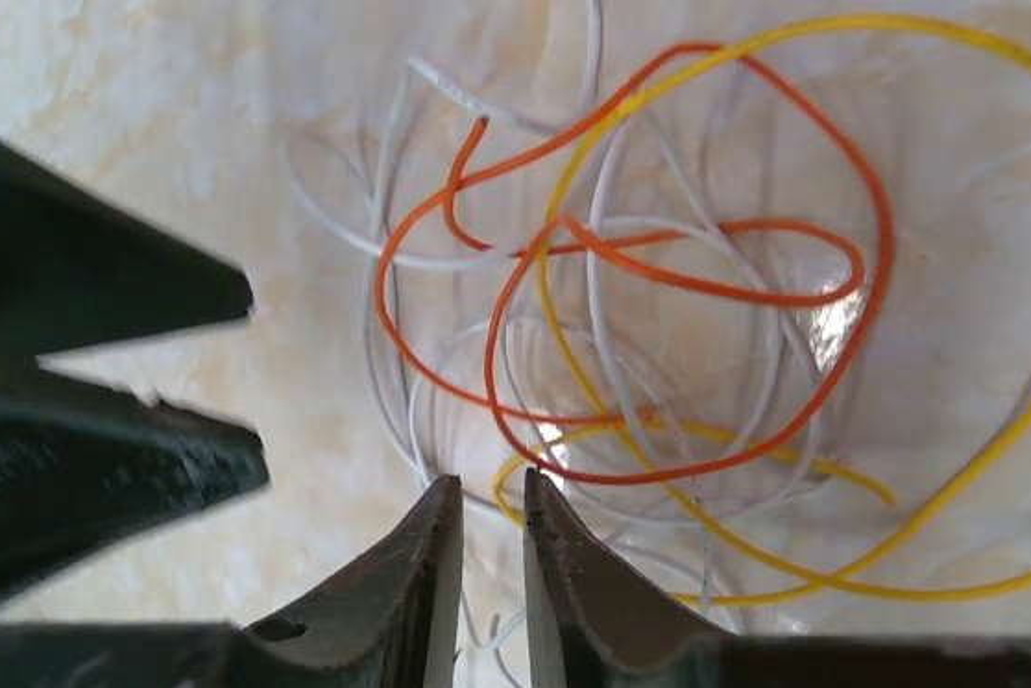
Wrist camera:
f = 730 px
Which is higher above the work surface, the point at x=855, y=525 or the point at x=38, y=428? point at x=38, y=428
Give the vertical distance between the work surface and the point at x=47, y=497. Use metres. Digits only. 0.096
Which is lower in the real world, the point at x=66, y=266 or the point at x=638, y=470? point at x=638, y=470
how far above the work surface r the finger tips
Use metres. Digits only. 0.031
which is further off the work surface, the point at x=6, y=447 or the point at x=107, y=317 point at x=6, y=447
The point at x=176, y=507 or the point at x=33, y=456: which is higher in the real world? point at x=33, y=456
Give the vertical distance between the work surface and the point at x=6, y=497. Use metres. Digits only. 0.101
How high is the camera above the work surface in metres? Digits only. 0.147
